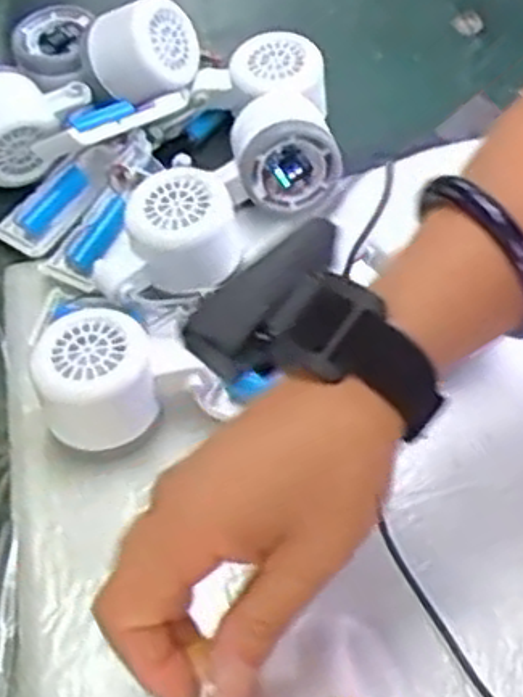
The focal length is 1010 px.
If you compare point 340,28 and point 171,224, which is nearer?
point 171,224

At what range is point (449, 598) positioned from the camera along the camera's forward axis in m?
0.463

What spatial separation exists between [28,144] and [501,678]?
0.398m

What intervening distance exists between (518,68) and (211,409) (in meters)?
0.329

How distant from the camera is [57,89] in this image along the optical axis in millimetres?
634

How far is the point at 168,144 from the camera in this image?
0.644 m

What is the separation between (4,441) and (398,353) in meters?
0.254

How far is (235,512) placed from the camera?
32.6 cm

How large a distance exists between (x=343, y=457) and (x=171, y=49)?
0.370m

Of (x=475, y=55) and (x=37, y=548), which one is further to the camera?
(x=475, y=55)

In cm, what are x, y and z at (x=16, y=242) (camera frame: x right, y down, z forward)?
(-14.4, -6.3, 60.6)

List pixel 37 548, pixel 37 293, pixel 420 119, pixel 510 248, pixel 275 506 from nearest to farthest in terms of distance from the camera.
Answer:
pixel 275 506 < pixel 510 248 < pixel 37 548 < pixel 37 293 < pixel 420 119

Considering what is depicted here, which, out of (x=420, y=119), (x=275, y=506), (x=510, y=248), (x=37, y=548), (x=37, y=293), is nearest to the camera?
(x=275, y=506)

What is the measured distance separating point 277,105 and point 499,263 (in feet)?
0.927

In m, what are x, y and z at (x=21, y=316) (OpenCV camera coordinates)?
(-0.134, -0.018, 0.576)

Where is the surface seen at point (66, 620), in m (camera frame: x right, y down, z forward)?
(-0.088, 0.123, 0.471)

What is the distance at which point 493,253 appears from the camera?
1.158 feet

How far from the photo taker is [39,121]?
0.618 m

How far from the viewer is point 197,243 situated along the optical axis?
21.23 inches

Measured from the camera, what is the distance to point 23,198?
2.097ft

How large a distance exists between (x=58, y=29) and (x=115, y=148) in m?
0.099

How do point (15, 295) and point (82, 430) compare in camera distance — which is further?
point (15, 295)

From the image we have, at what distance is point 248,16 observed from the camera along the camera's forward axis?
0.727 meters
